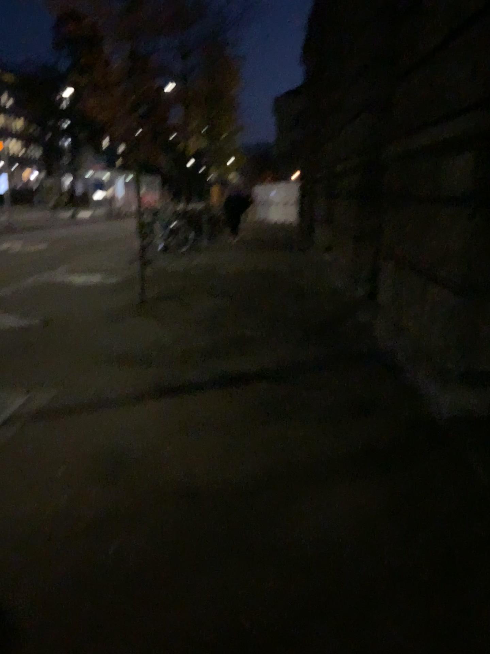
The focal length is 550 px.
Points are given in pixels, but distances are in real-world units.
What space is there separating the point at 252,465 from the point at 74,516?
34.9 inches

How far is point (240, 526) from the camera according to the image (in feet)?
7.32

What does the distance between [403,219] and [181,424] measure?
2.58 metres

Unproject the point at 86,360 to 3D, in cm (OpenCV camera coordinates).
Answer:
(-128, 33, 445)

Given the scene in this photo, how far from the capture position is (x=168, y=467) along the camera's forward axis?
270 centimetres

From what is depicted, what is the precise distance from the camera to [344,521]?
2283mm

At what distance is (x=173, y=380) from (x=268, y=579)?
2.19 meters

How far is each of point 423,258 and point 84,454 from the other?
2622 millimetres

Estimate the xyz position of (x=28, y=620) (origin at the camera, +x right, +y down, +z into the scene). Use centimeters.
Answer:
(-68, 95, 172)

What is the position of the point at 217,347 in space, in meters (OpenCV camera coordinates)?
(-0.24, 0.24, 4.80)

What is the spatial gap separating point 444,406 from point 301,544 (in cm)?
169

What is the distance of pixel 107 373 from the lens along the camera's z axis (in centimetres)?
413

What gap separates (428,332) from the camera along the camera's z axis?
371 centimetres

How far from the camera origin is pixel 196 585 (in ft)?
6.19

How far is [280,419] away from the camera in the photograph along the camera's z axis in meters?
3.32

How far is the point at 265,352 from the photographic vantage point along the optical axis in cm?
467

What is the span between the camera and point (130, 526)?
222 centimetres
